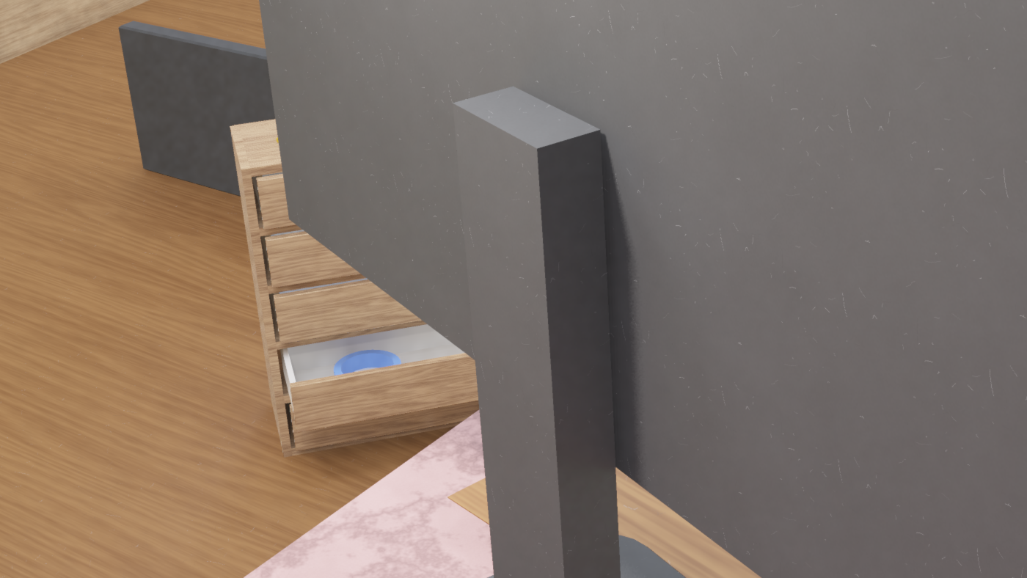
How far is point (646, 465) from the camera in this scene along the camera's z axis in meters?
0.609

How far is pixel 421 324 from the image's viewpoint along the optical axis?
95.93 inches

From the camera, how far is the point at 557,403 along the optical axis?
1.966 ft

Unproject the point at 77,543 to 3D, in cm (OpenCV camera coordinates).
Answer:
(-59.2, 34.6, 231.5)

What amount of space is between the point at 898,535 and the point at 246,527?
190.9cm

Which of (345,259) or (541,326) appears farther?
(345,259)

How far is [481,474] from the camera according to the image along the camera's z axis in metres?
0.897

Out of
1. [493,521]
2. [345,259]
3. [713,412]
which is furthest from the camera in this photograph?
[345,259]

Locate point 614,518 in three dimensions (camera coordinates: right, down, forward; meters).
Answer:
(0.038, 0.086, 0.635)

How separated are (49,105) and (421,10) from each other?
3402mm

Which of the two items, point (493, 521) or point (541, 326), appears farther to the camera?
point (493, 521)

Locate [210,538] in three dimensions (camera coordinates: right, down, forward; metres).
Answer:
(-0.409, 0.337, 2.306)

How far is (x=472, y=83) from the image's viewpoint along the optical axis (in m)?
0.638

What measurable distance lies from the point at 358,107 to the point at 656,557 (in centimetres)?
25.5

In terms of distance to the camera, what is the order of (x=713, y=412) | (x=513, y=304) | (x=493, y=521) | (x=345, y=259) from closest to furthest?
(x=713, y=412)
(x=513, y=304)
(x=493, y=521)
(x=345, y=259)

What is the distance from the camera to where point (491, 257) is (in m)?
0.606

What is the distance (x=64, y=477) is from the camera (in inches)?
97.10

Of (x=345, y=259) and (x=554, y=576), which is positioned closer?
(x=554, y=576)

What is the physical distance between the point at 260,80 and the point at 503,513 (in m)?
2.590

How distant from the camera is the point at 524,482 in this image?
2.094 feet

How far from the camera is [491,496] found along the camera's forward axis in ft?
2.191

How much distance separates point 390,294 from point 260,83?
246.8 cm

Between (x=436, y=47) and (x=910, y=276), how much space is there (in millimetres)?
258
